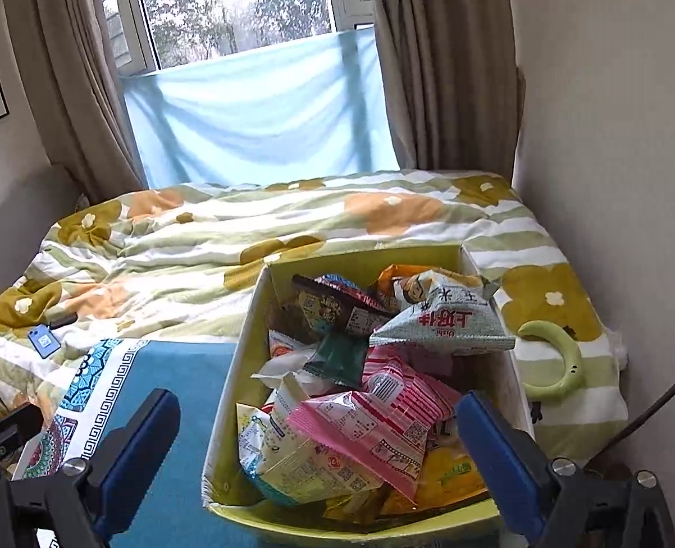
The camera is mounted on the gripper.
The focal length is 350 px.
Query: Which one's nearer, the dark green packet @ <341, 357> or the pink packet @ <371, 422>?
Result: pink packet
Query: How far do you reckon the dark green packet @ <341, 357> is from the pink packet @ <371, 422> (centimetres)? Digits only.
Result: 7.2
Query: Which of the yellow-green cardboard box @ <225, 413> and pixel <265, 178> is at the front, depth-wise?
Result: yellow-green cardboard box @ <225, 413>
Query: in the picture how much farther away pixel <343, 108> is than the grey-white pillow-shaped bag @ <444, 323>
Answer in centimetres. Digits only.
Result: 111.0
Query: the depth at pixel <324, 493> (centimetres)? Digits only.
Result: 21.4
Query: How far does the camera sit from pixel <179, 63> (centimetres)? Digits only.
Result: 122.9
